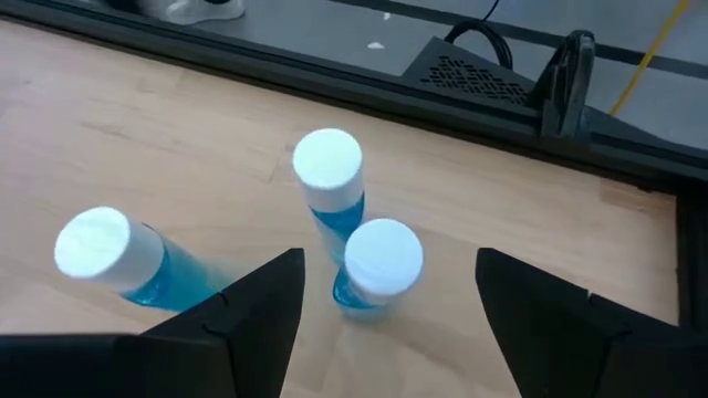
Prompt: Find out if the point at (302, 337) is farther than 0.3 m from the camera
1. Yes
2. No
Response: 2. No

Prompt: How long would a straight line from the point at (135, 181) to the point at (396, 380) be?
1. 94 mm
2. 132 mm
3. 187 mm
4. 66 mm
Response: 3. 187 mm

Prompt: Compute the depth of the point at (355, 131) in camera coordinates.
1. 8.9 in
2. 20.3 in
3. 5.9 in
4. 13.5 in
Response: 1. 8.9 in

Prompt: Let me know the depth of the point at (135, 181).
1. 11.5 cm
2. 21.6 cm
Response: 2. 21.6 cm

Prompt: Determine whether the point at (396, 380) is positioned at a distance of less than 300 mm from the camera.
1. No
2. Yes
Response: 2. Yes

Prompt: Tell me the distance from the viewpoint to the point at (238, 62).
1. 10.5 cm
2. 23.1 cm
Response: 2. 23.1 cm

